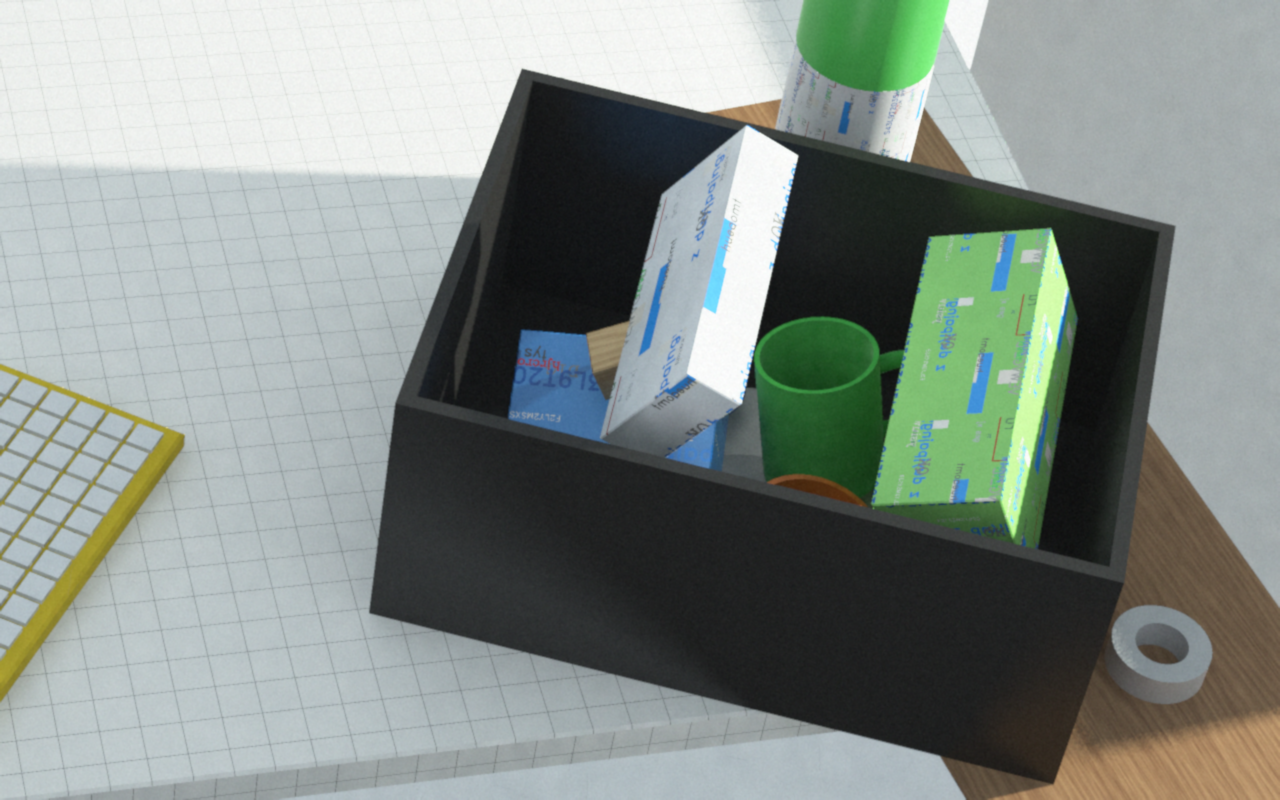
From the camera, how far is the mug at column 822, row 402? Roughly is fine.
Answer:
2.0 m.
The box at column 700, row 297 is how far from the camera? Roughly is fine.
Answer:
1.9 m.
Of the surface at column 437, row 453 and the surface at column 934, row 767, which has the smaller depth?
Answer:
The surface at column 437, row 453.
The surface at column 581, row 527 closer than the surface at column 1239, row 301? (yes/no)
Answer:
Yes.
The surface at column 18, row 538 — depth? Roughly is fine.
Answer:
2.0 m.
